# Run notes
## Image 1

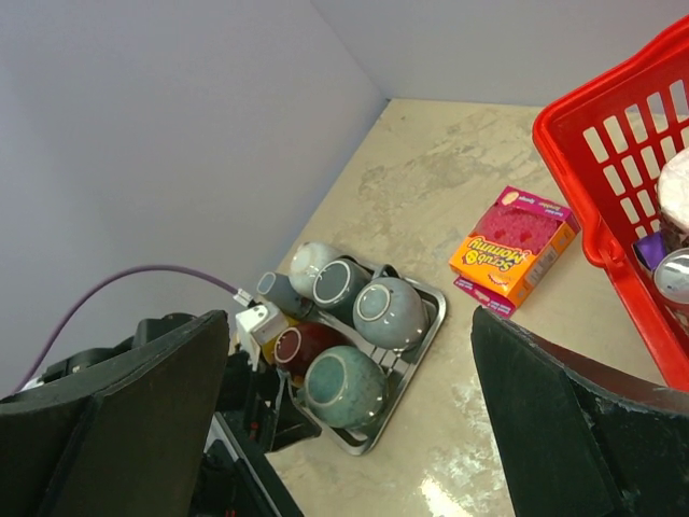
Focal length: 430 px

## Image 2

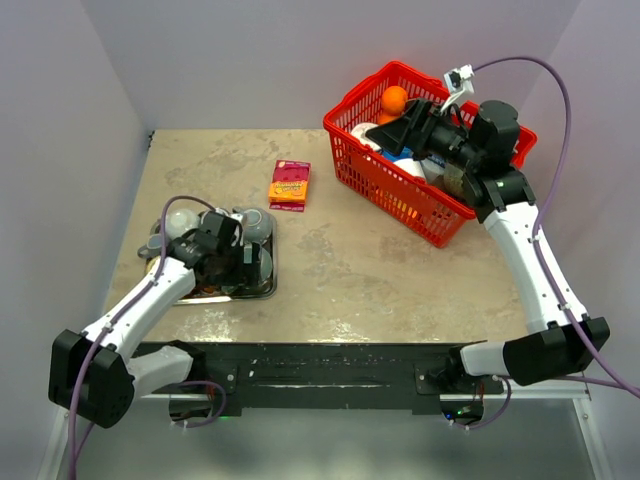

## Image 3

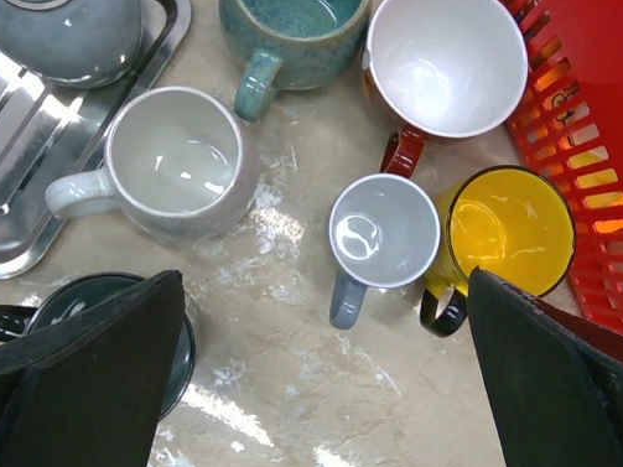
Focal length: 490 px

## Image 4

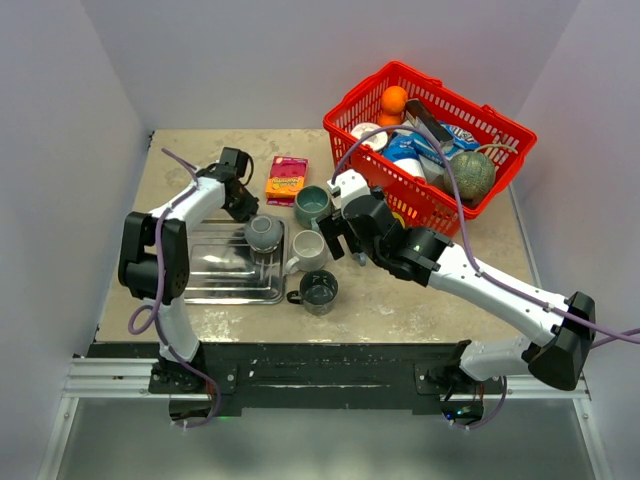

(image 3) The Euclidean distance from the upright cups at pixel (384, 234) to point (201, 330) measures six inches.
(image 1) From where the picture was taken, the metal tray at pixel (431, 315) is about twenty-four inches away.
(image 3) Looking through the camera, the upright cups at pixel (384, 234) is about fourteen inches away.
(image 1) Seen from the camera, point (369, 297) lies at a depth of twenty-three inches.
